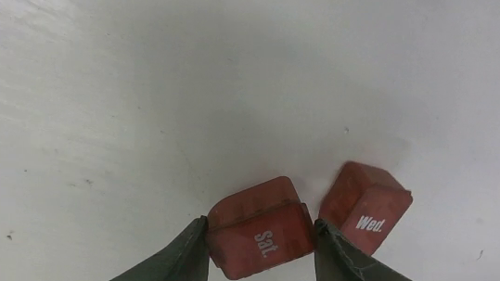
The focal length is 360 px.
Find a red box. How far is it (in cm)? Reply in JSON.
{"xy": [261, 229], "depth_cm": 13.4}
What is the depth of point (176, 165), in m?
0.140
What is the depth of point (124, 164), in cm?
13.4
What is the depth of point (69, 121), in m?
0.119
